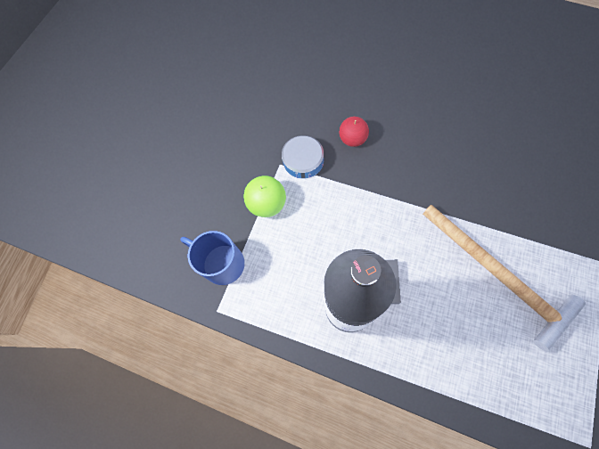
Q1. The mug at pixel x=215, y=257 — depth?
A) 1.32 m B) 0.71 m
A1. B)

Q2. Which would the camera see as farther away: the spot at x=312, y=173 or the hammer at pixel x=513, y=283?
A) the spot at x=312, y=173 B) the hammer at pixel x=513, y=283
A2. A)

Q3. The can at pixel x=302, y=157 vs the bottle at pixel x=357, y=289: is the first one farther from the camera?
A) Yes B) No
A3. A)

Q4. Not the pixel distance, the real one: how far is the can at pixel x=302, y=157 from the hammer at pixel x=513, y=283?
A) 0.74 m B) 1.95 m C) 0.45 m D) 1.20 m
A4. C)

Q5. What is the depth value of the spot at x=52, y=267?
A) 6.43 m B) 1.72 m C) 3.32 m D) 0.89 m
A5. B)

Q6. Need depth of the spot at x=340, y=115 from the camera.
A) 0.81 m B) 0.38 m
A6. A)

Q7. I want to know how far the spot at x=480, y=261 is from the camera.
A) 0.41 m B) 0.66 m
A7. B)

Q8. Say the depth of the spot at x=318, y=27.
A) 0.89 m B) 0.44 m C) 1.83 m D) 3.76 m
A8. A)

